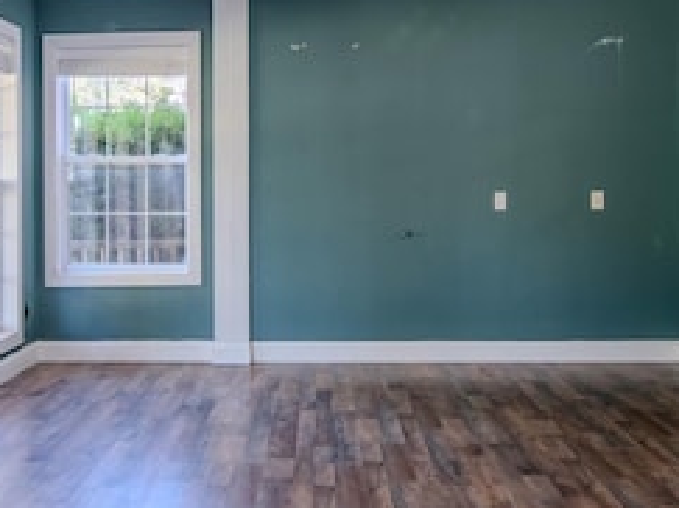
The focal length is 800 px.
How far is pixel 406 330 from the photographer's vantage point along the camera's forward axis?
5379mm

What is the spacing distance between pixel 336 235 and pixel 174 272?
113cm

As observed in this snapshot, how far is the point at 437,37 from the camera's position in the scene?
5224 mm

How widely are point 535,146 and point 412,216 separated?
36.6 inches

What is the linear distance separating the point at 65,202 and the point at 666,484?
397 centimetres

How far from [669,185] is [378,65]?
6.76ft

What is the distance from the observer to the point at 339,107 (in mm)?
5258

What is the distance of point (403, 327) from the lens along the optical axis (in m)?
5.38

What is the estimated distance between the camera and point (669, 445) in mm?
3822

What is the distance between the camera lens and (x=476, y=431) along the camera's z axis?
13.1 feet

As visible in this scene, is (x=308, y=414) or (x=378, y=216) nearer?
(x=308, y=414)

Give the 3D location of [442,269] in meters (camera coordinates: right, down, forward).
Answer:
(0.67, 0.08, 5.35)

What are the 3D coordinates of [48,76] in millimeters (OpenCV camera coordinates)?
(-1978, -1213, 5212)

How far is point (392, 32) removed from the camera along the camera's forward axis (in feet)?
17.1

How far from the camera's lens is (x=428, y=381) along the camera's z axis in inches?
195

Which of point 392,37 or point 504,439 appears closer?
point 504,439

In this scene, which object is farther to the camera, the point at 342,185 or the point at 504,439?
the point at 342,185

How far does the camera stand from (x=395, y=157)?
5292 mm

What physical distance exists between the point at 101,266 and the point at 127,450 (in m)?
2.07

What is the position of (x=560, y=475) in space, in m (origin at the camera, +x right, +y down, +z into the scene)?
(0.90, 0.90, 3.44)

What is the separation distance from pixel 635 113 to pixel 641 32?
53cm
